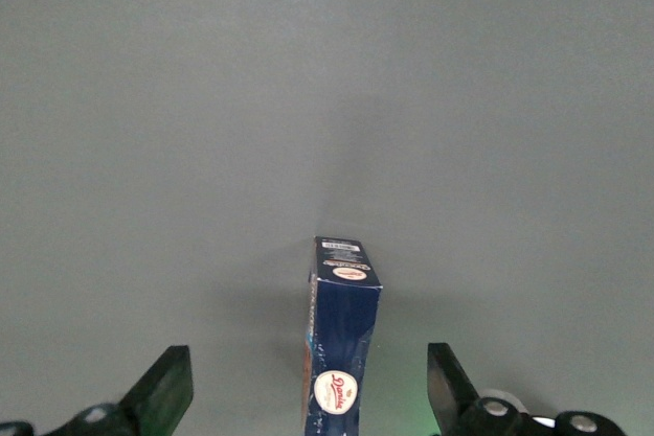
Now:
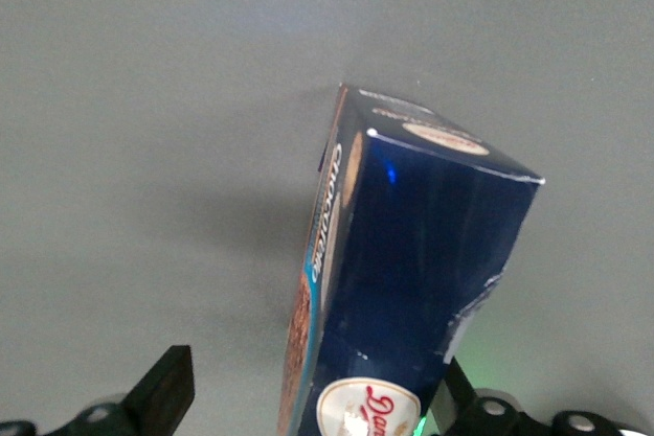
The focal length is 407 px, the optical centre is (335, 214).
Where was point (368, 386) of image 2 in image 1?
[332, 374]
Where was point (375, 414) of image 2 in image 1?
[337, 387]
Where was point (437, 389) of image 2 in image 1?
on the gripper
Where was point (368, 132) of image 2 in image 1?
[312, 277]
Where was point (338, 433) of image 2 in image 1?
[324, 399]
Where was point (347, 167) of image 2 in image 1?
[309, 287]
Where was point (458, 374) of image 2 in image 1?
on the gripper
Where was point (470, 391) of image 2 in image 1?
on the gripper
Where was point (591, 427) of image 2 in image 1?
on the gripper
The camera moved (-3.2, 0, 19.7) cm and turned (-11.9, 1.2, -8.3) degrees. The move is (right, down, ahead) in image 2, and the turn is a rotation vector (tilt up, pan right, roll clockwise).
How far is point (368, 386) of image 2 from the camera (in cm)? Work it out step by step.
Match in image 1: (332, 374)
Lens distortion: small
With the camera's turn undone = (332, 374) rotated by (11.9, -1.2, 8.3) degrees = (308, 280)
Disparity in y = 280 − 386 = -106 px
Pixels from centre = 280 − 214 = 66 px
Depth = (focal length × move down − pixels from centre × move ahead) ÷ disparity = (407 × 0 − 66 × 19.7) ÷ (-106) = (0 − 1300.2) ÷ (-106) = -1300.2 ÷ (-106) = 12.3 cm
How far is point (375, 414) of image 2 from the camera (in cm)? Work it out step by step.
Match in image 1: (337, 387)
Lens distortion: small
With the camera's turn undone = (337, 387) rotated by (11.9, -1.2, 8.3) degrees = (311, 292)
Disparity in y = 292 − 414 = -122 px
Pixels from centre = 292 − 214 = 78 px
Depth = (focal length × move down − pixels from centre × move ahead) ÷ disparity = (407 × 0 − 78 × 19.7) ÷ (-122) = (0 − 1536.6) ÷ (-122) = -1536.6 ÷ (-122) = 12.6 cm
